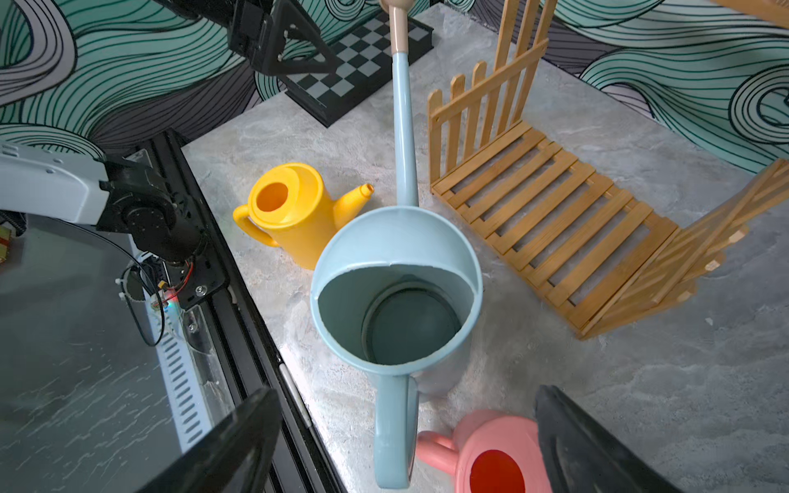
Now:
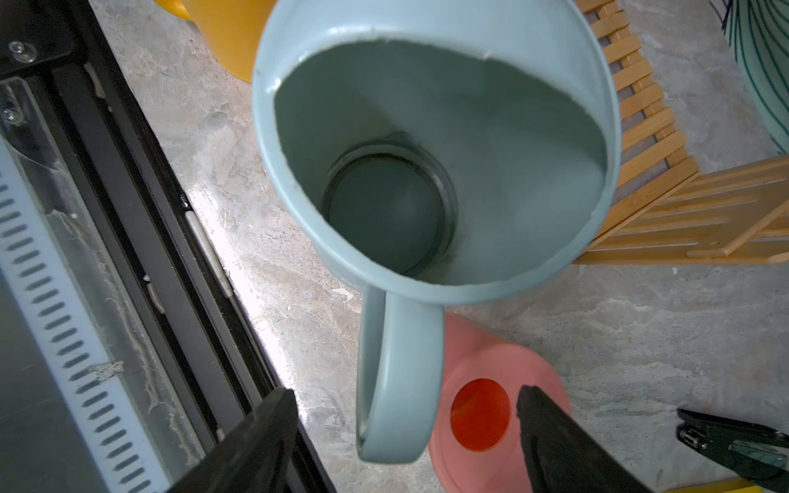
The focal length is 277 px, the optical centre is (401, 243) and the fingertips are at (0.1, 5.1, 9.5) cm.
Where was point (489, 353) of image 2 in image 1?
[488, 426]
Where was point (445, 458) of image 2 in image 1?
out of view
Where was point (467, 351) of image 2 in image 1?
[471, 432]
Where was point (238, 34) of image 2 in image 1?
[306, 247]
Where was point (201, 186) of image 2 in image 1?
[288, 344]
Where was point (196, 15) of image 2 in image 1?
[282, 243]
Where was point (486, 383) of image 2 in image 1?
[494, 455]
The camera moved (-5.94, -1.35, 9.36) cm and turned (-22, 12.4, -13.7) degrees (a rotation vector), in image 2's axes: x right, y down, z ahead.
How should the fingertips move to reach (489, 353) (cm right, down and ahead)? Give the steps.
In image 1: (488, 426)
Lens distortion: small
Without the rotation = (488, 426) rotated by (22, -12.4, 13.7) degrees = (391, 303)
Disparity in x = 391 - 489 = -98 px
Pixels from centre = 391 - 401 = -10 px
Depth = (focal length · move right - pixels from centre · move ahead) / disparity = (277 · (-5.94) - (-10) · 9.36) / (-98) = (-1645.38 - (-93.6)) / (-98) = -1551.78 / (-98) = 15.8 cm
Right of the camera ≈ 5.1 cm
Down from the camera ≈ 5.9 cm
From the fingertips = (right, down, depth) - fingertips = (5.1, 5.9, 15.8) - (0.1, 5.1, 9.5) = (5.0, 0.8, 6.3) cm
If I closed now, would that point be between the fingertips? no
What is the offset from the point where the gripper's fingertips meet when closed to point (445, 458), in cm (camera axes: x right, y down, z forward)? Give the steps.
In image 1: out of view, so can't triangulate
Depth ≈ 16.0 cm
Right of the camera ≈ 2.5 cm
Down from the camera ≈ 11.6 cm
From the fingertips = (right, down, depth) - fingertips = (2.5, 11.6, 16.0) - (0.1, 5.1, 9.5) = (2.4, 6.5, 6.5) cm
If I closed now, would that point be between the fingertips? no
